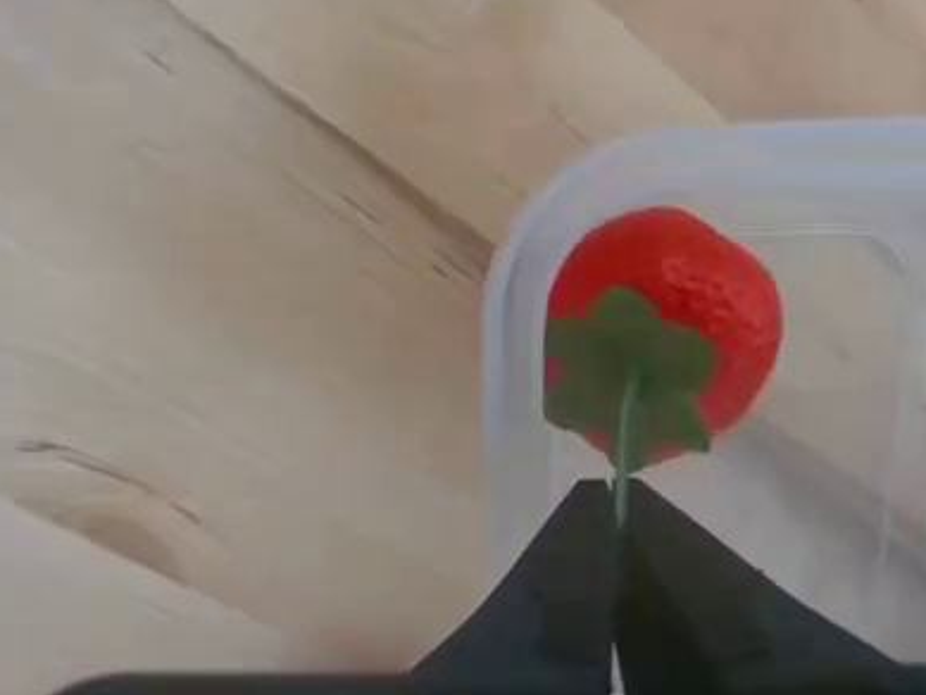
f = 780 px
| viewer distance to the strawberry | 4.6 inches |
| the strawberry breadth | 1.6 inches |
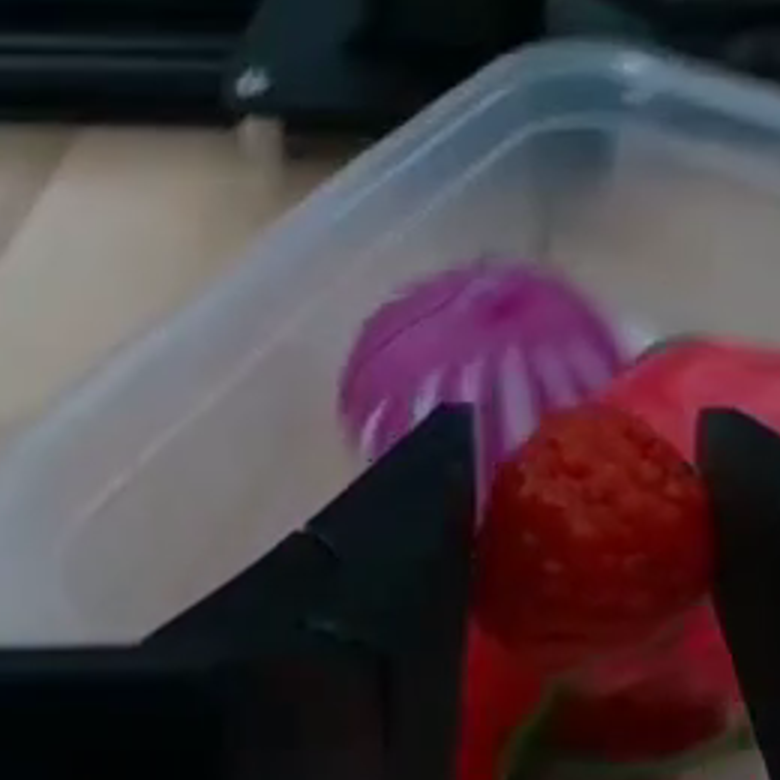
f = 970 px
| viewer distance to the red strawberry at (595, 532) | 3.6 inches |
| the red strawberry at (595, 532) breadth | 1.0 inches |
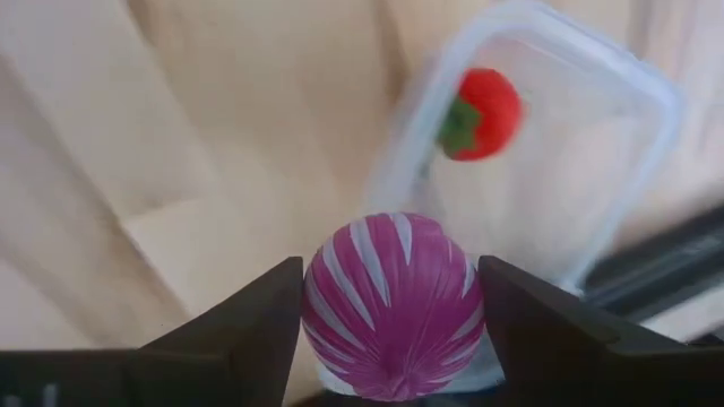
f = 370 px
| viewer distance to the purple-and-white striped ball | 3.6 inches |
| the purple-and-white striped ball breadth | 1.9 inches |
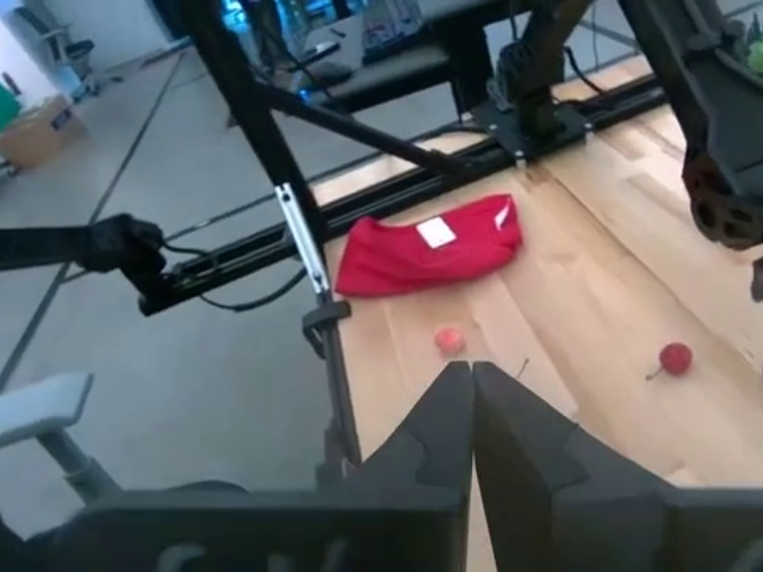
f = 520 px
| viewer distance to the box | 173.3 inches |
